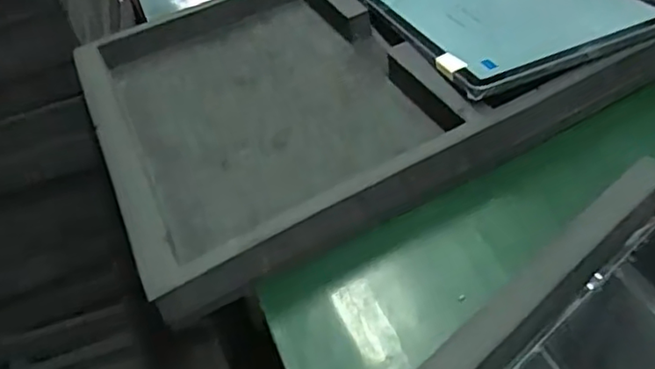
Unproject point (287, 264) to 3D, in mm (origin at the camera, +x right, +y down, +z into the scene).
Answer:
(-22, 45, 359)

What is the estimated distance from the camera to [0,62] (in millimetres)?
555

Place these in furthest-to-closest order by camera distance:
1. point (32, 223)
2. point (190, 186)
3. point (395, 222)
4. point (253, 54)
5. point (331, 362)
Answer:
point (32, 223) > point (253, 54) > point (190, 186) > point (395, 222) > point (331, 362)

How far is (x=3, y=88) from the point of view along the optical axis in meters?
0.57

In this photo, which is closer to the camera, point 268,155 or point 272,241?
point 272,241

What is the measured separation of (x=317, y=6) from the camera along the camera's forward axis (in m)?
0.55

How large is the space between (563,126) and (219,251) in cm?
23.7

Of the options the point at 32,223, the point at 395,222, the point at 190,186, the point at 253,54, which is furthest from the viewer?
the point at 32,223

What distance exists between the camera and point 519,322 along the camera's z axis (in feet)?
0.91

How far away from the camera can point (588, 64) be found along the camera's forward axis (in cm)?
39.2

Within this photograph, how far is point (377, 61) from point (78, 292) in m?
0.48

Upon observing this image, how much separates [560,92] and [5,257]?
600 millimetres

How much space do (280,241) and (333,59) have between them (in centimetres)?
20.1

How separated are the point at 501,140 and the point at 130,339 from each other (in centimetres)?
57.7

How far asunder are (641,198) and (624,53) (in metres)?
0.13

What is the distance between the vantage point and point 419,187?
1.218ft

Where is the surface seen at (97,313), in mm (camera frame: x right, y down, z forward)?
(-280, 156, 797)

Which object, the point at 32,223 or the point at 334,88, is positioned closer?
the point at 334,88

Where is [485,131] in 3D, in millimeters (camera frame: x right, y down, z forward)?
(97, -33, 373)

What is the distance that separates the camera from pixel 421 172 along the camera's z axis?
0.37 meters

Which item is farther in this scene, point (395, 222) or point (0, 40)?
point (0, 40)

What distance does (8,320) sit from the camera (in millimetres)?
768

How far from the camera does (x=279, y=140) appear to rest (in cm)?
43.5
